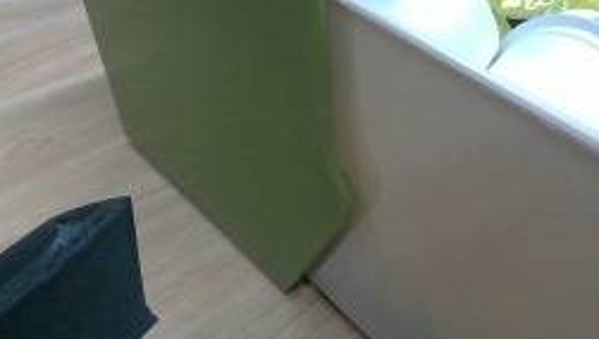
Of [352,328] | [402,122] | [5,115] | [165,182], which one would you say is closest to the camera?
[402,122]

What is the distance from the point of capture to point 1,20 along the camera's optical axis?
1.153ft

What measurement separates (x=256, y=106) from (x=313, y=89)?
2.8 cm

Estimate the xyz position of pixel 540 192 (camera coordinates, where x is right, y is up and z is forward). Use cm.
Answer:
(3.7, -0.3, 7.5)

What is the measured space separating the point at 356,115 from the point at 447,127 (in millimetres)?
33

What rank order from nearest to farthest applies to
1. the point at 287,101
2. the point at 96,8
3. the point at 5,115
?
the point at 287,101
the point at 96,8
the point at 5,115

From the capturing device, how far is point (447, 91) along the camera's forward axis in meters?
0.08

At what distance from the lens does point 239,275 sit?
195 mm

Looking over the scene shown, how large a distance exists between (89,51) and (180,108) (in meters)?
0.17

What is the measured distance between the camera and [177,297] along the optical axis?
0.619ft

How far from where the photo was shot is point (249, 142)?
15.3 cm

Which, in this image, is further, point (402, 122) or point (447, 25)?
point (447, 25)

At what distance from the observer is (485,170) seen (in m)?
0.08

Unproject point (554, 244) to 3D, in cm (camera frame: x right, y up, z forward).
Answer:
(4.0, -1.2, 7.7)

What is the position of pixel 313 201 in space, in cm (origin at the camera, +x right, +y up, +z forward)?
(0.4, -0.9, 13.9)

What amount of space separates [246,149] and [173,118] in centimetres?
4.8

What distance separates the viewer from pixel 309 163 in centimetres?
13.3

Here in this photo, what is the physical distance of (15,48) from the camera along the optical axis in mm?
324

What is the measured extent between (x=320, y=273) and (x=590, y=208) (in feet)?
0.37

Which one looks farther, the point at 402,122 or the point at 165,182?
the point at 165,182

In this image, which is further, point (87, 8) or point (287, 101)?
point (87, 8)

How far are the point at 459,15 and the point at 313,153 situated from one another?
2.63 inches

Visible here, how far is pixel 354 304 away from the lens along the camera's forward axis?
0.17 metres
